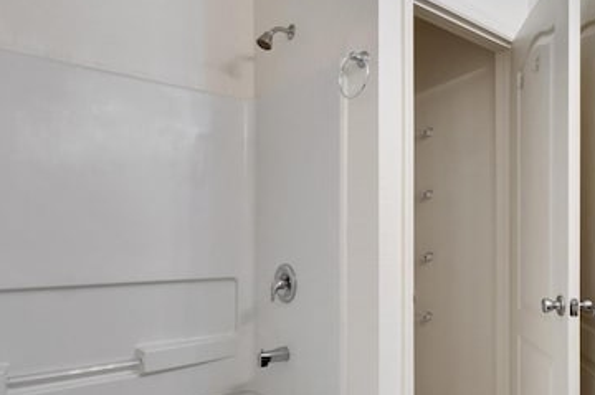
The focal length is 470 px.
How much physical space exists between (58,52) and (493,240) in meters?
1.96

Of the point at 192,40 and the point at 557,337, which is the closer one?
the point at 557,337

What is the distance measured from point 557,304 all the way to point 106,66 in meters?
1.87

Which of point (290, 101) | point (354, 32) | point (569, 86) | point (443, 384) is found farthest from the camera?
point (443, 384)

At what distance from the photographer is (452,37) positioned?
2.46m

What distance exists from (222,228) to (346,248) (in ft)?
2.36

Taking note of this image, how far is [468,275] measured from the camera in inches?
90.5

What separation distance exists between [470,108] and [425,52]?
0.47 metres

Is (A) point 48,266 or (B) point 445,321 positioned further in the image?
(B) point 445,321

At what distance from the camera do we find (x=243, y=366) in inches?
83.5

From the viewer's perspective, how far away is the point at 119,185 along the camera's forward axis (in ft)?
6.39

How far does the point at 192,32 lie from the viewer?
2200 millimetres

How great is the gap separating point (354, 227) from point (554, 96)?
0.79 m

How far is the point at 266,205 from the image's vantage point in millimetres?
2125

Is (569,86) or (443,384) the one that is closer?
(569,86)

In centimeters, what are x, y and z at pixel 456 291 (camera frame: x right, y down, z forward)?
(85, 50, 236)

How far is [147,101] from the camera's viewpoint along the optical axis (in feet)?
6.67

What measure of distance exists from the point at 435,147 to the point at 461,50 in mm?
510

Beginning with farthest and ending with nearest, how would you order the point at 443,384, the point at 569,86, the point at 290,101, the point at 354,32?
the point at 443,384 > the point at 290,101 > the point at 354,32 > the point at 569,86

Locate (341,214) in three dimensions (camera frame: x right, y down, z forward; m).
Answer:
(0.16, 0.06, 1.66)

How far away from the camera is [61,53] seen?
1.94 m

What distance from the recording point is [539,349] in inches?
60.4

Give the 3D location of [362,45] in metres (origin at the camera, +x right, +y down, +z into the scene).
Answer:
(0.23, -0.51, 1.65)
